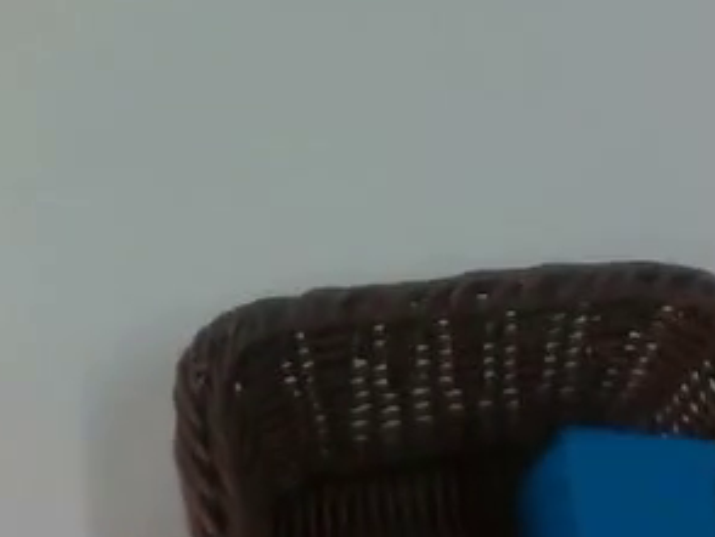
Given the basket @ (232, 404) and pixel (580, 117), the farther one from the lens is pixel (580, 117).
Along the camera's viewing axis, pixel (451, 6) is sixty-six centimetres out.
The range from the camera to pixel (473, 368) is fifty-one centimetres.
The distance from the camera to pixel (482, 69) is sixty-four centimetres.
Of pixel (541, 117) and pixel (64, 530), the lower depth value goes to pixel (64, 530).
